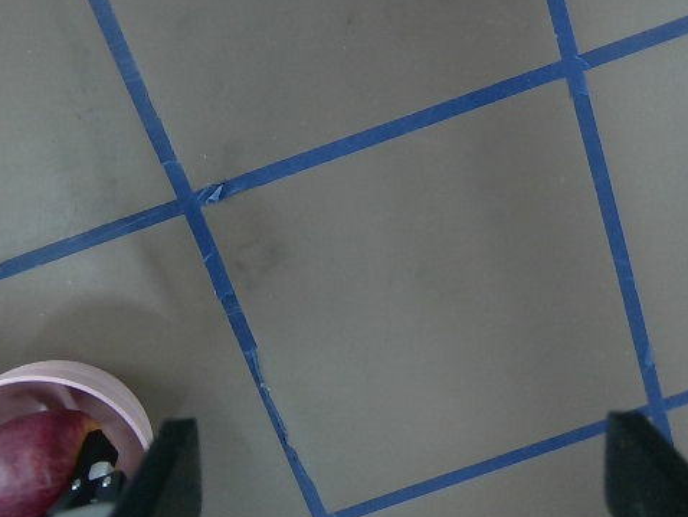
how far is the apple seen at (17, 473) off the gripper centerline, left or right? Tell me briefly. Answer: Just about 6.9 inches to the left.
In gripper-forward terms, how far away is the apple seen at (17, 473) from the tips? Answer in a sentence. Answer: The apple seen at (17, 473) is 6.2 inches ahead.
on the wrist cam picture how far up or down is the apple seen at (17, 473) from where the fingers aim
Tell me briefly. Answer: Approximately 3.9 inches down.
